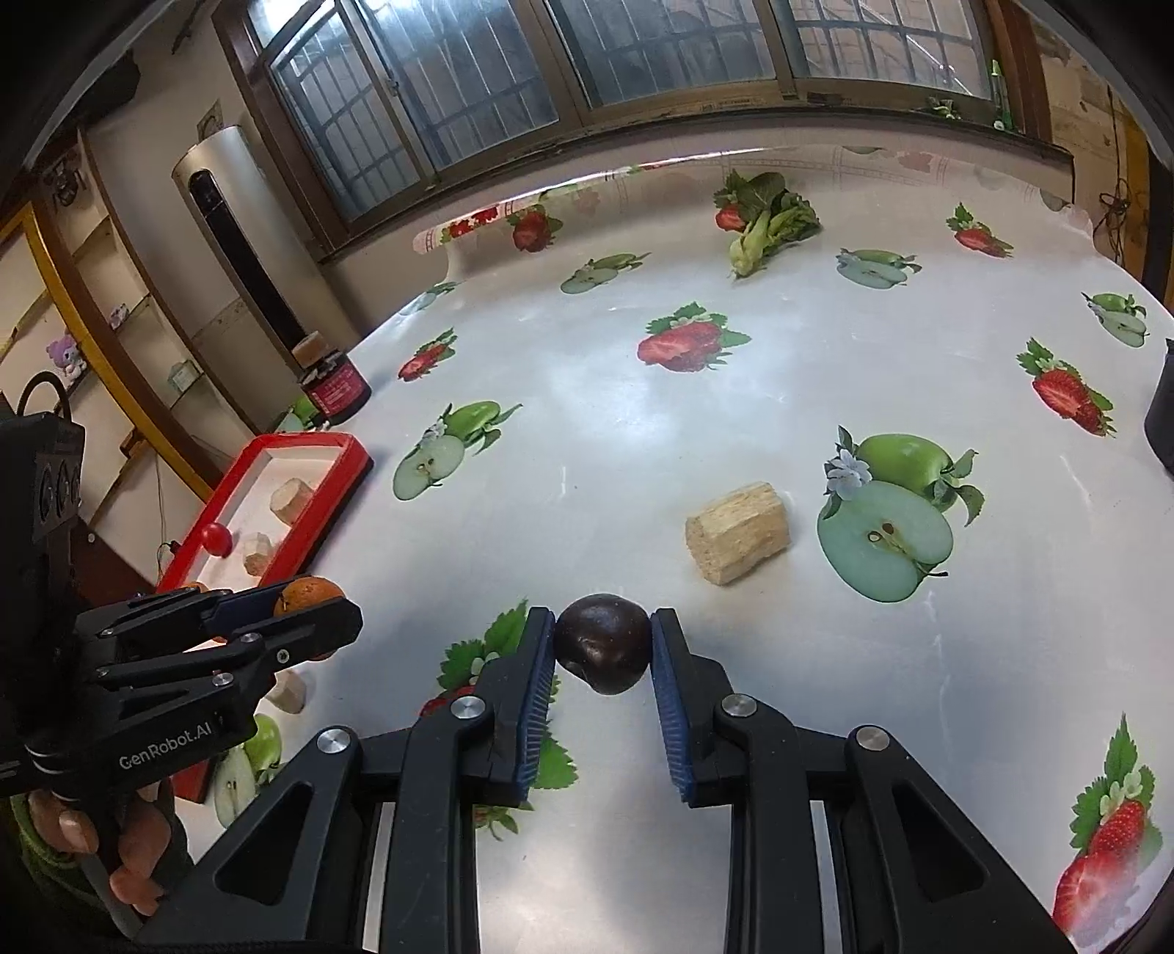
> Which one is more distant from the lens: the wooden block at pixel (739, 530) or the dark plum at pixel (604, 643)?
wooden block
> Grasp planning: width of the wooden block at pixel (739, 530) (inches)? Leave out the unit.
1.1
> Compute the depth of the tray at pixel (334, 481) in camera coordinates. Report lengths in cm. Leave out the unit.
27.5
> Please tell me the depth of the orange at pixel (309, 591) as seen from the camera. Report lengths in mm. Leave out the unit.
156
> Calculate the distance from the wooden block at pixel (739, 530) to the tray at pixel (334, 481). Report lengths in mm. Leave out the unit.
263
